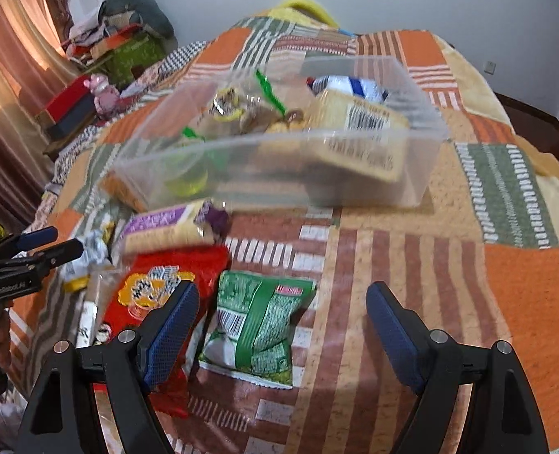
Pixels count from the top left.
Looking from the camera, how much further away is the spot at pixel <477, 97> than the bed @ <431, 260> (cm)? Leave out the unit. 17.5
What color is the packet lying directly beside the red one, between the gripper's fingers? Green
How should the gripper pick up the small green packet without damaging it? Squeeze its sides gently
Which would the camera see as farther away: the spot at pixel <264, 433> or the spot at pixel <337, 131>? spot at pixel <337, 131>
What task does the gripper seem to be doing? Picking up a packaged item
At what distance from the camera does the spot at pixel <328, 12> appear (cm)? Leave out the unit. 104.3
